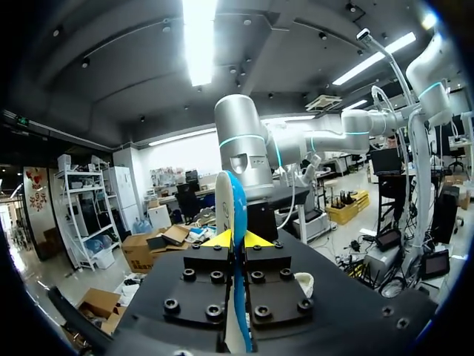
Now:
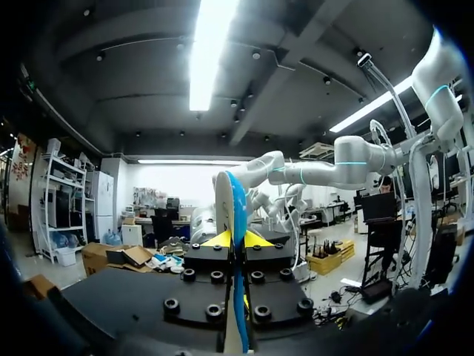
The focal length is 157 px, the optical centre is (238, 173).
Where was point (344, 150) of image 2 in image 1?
[349, 123]
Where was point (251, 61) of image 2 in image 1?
[243, 27]
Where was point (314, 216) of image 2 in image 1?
[328, 168]
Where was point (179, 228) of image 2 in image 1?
[203, 198]
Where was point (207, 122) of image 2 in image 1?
[209, 91]
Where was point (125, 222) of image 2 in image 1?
[150, 205]
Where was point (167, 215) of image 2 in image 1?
[189, 189]
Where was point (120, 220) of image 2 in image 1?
[144, 205]
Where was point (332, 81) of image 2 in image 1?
[328, 36]
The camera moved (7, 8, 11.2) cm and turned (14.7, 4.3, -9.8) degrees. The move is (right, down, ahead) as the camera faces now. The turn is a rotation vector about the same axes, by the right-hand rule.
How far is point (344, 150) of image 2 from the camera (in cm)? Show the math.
Match in image 1: (349, 123)
Lens distortion: too large to triangulate
Estimated depth: about 42.2 cm
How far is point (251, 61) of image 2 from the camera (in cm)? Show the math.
Match in image 1: (243, 27)
Lens distortion: too large to triangulate
Estimated depth: about 219.3 cm
